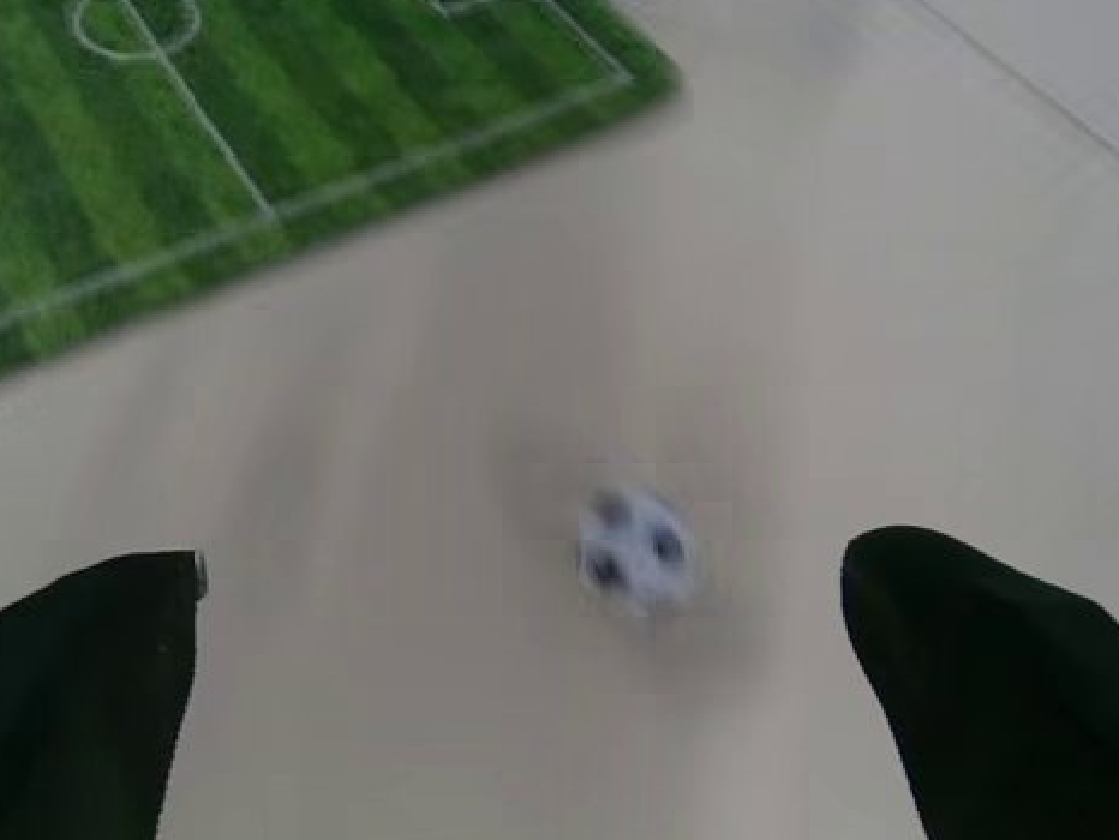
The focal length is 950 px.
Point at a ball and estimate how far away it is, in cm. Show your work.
Position in the image: (635, 550)
Endpoints: (580, 557), (687, 541)
Apparent size = √((687 − 580)² + (557 − 541)²) = 108 px
Real size ≈ 2.2 cm
Distance = focal length × real size / apparent size = 950 × 2.2 / 108 = 19.4 cm
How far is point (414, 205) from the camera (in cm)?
23.7
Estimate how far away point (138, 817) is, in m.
0.082
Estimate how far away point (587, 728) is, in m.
0.172
